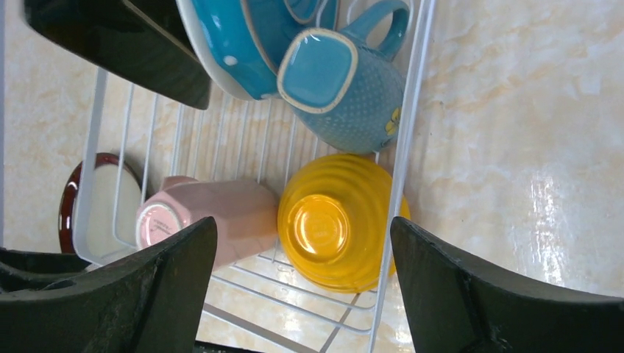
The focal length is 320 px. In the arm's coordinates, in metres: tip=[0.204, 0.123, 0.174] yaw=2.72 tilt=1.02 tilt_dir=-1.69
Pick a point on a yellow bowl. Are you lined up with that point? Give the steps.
Yellow bowl: pixel (332, 215)
Where the gripper would land if it went straight down: (363, 215)
Error right in the picture ≈ -0.021 m
Error up in the picture ≈ 0.000 m
Picture right, in the arm's axes = (cos(yaw), sin(yaw)) = (cos(2.72), sin(2.72)) = (-0.912, 0.409)
Picture up, in the arm's axes = (-sin(yaw), cos(yaw)) = (-0.409, -0.912)
Move = error right · picture right + error up · picture up = -0.021 · (-0.912, 0.409) + 0.000 · (-0.409, -0.912) = (0.019, -0.009) m
Goal = tip + move = (0.204, 0.123) + (0.019, -0.009) = (0.223, 0.114) m
Distance to move = √(0.019² + (-0.009)²) = 0.021 m
Lined up (within 0.02 m)? 0.021 ≥ 0.02, so no
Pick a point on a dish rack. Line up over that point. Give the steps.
Dish rack: pixel (187, 143)
Where the gripper would land if it went straight down: (363, 215)
Error right in the picture ≈ -0.251 m
Error up in the picture ≈ 0.085 m
Picture right, in the arm's axes = (cos(yaw), sin(yaw)) = (cos(2.72), sin(2.72)) = (-0.912, 0.409)
Picture up, in the arm's axes = (-sin(yaw), cos(yaw)) = (-0.409, -0.912)
Move = error right · picture right + error up · picture up = -0.251 · (-0.912, 0.409) + 0.085 · (-0.409, -0.912) = (0.194, -0.180) m
Goal = tip + move = (0.204, 0.123) + (0.194, -0.180) = (0.398, -0.057) m
Distance to move = √(0.194² + (-0.180)²) = 0.265 m
Lined up to begin with (within 0.02 m)? 0.265 ≥ 0.02, so no
